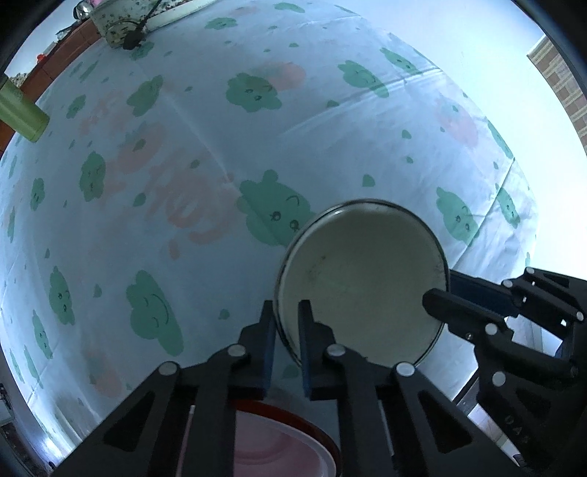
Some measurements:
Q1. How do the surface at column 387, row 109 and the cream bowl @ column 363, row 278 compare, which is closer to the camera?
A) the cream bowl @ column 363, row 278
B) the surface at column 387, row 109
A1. A

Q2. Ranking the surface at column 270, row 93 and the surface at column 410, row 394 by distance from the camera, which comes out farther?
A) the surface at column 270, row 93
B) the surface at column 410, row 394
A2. A

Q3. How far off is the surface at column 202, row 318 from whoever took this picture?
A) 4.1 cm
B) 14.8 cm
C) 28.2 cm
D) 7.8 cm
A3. B

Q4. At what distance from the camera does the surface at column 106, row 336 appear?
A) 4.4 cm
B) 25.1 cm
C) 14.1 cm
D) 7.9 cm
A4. C

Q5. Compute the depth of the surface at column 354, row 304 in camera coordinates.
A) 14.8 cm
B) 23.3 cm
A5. A

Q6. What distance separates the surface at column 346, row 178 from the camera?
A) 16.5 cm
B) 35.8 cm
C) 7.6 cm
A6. A

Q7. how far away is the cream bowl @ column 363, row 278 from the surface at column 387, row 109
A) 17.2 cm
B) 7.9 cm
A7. A

